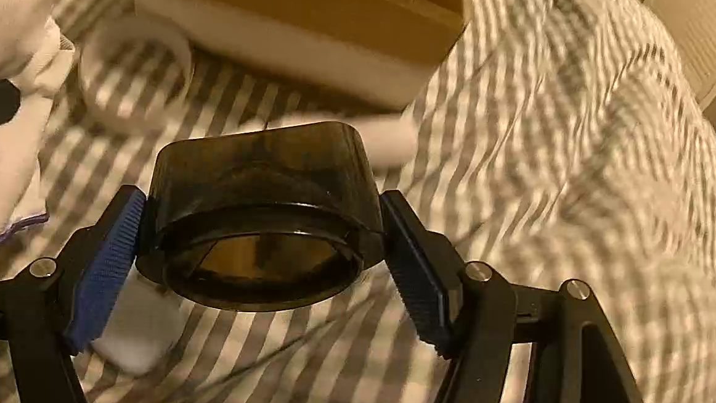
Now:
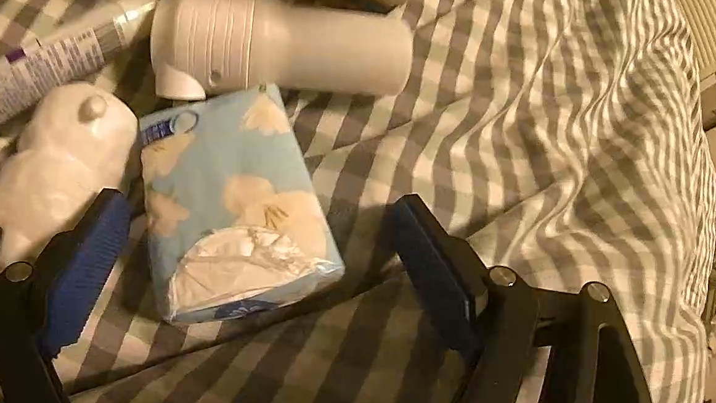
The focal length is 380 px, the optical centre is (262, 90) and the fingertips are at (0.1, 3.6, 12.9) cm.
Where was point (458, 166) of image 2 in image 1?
[460, 197]
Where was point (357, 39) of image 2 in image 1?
[382, 133]
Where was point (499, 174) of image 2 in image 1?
[491, 200]
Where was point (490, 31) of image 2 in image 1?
[472, 108]
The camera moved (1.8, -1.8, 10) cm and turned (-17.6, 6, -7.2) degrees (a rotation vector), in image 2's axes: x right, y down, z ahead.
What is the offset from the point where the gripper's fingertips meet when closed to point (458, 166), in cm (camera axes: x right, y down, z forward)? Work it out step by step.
Same point in image 1: (460, 197)
Lens distortion: too large to triangulate
Depth: about 12.9 cm
Right of the camera: about 7.4 cm
Down from the camera: about 2.9 cm
Offset = (right, down, depth) - fingertips = (7.4, 2.9, 12.9) - (0.1, 3.6, 12.9) = (7.3, -0.7, 0.0) cm
Between the fingers? no
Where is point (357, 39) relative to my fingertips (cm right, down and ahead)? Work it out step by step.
Same point in image 1: (382, 133)
Lens distortion: too large to triangulate
Depth: about 13.4 cm
Right of the camera = (x - centre x) * depth / focal length = (357 - 262) * 13.4 / 380 = 3.4 cm
Down from the camera = (y - centre y) * depth / focal length = (39 - 90) * 13.4 / 380 = -1.8 cm
Offset = (right, down, depth) - fingertips = (3.4, -1.8, 13.4) - (0.1, 3.6, 12.9) = (3.3, -5.4, 0.5) cm
Between the fingers? no
